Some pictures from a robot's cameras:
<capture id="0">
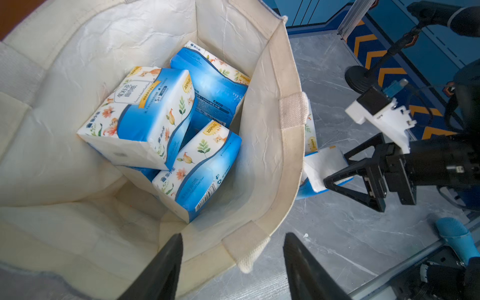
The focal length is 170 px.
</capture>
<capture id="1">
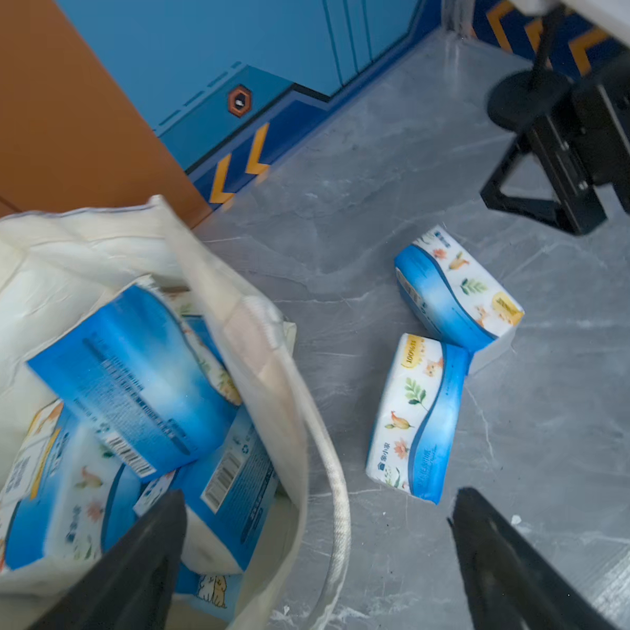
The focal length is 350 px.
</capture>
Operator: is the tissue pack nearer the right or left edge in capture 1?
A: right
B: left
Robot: A
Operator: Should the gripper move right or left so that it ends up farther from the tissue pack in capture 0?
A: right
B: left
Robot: A
